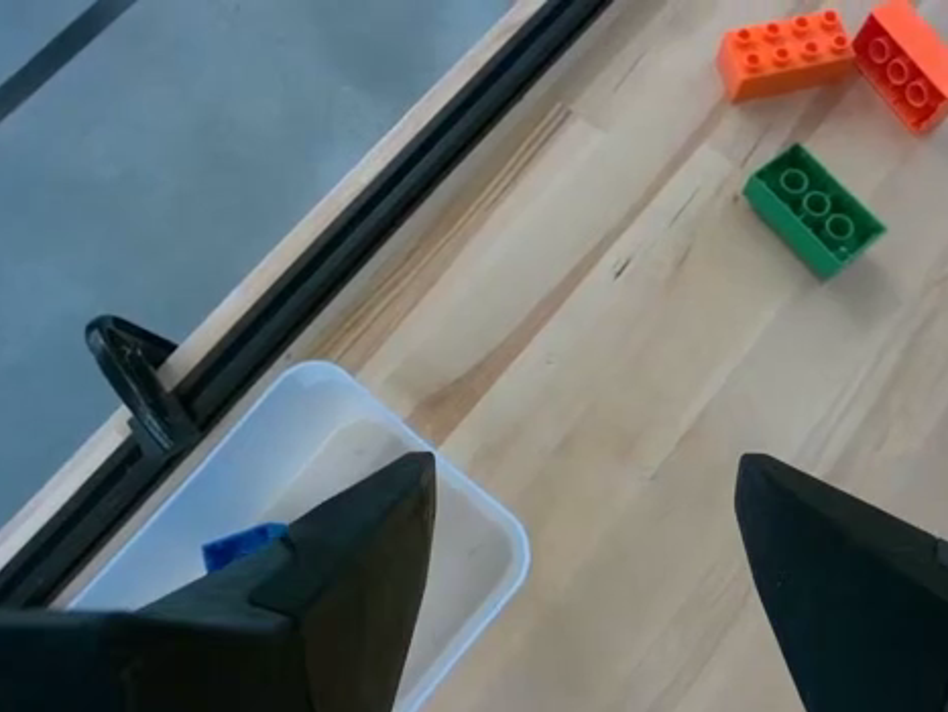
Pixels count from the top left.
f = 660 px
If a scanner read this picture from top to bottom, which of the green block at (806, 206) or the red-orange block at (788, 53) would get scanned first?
the red-orange block
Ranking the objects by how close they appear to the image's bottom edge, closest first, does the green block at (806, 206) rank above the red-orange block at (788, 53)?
yes
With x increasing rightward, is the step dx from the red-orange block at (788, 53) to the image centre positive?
no
